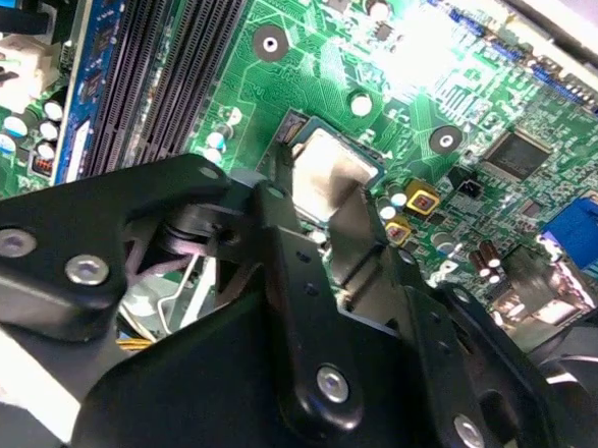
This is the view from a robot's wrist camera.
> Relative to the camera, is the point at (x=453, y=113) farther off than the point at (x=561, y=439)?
Yes
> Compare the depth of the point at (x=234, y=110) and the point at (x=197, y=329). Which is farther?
The point at (x=234, y=110)
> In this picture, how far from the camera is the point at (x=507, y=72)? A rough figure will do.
14 centimetres
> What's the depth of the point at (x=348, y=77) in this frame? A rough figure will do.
14 centimetres
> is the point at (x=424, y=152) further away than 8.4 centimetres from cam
Yes
